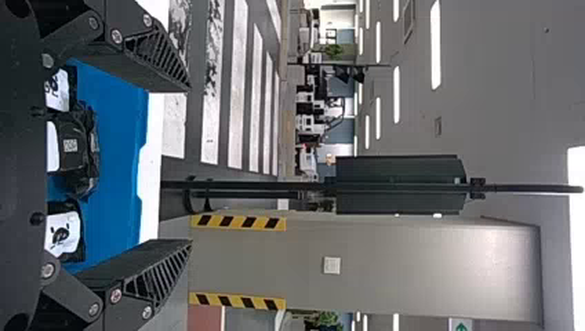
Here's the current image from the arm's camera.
Depth to the surface at (360, 308), please. Tell me briefly. The camera sees the surface at (360, 308) at a depth of 2.27 m.
So how far away from us is the surface at (422, 137) in this picture? Tell me briefly. In camera coordinates, the surface at (422, 137) has a depth of 4.54 m.
Calculate the distance from the surface at (360, 308) to the surface at (340, 231). Tell me briefly. Going straight from the surface at (360, 308) to the surface at (340, 231) covers 0.60 m.
